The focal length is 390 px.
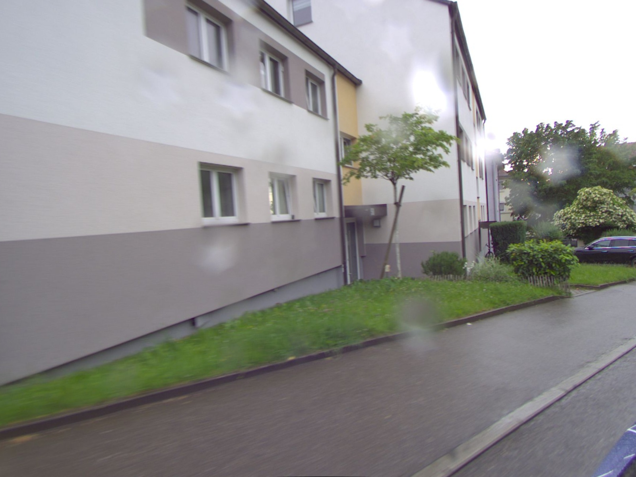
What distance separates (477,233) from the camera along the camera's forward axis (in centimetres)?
1827

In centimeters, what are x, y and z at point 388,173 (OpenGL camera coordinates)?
(173, 154, -961)

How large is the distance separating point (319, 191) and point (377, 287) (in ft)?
14.2

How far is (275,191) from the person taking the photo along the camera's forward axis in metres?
9.15

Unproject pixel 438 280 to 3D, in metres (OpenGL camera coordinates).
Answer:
(2.78, -0.95, -9.11)

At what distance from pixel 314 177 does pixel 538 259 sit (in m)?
6.14

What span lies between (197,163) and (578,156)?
42.8 meters

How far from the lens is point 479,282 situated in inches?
349

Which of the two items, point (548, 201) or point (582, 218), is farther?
point (548, 201)

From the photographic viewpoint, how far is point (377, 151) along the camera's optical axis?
917 centimetres

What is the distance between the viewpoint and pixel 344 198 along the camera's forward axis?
12.4 metres

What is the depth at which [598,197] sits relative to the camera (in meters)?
27.3

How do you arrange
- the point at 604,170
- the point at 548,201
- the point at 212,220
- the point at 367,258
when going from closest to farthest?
the point at 212,220 → the point at 367,258 → the point at 548,201 → the point at 604,170

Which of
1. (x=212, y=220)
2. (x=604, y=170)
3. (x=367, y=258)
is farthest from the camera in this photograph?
(x=604, y=170)

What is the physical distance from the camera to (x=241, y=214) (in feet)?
26.0

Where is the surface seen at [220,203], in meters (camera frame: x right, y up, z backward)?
(-1.82, 0.63, -7.42)

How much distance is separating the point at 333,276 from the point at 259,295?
378cm

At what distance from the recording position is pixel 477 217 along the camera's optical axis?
19.0 m

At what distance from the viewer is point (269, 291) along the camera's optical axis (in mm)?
8770

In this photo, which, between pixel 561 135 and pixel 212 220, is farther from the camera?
pixel 561 135

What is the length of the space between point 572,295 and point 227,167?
866cm

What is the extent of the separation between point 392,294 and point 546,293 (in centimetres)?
396
